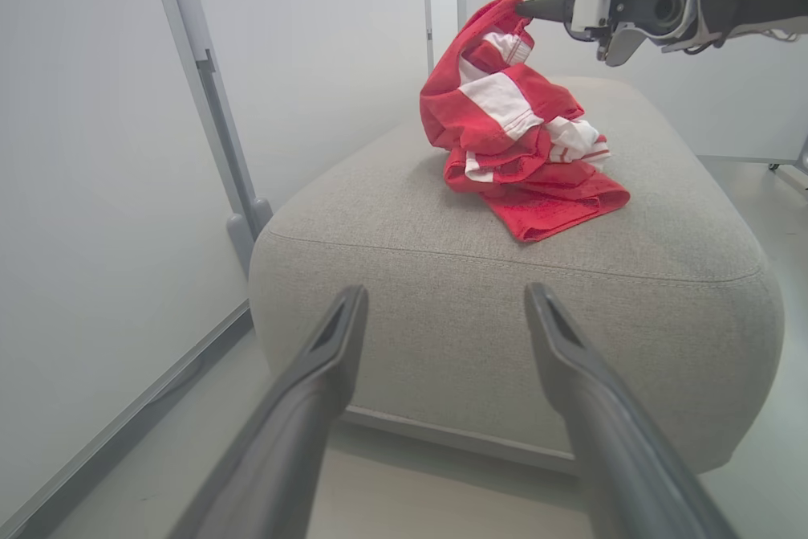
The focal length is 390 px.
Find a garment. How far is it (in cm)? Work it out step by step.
Position in the image: (529, 152)
Endpoints: (453, 41), (567, 228)
Span in pixels = sqrt((567 - 453)^2 + (228 - 41)^2) = 219 px
True span: about 21.8 cm
Distance = focal length * true span / span in pixels = 390 * 21.8 / 219 = 38.8 cm
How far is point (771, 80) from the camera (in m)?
1.274
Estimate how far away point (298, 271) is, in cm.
41.7
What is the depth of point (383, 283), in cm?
38.6
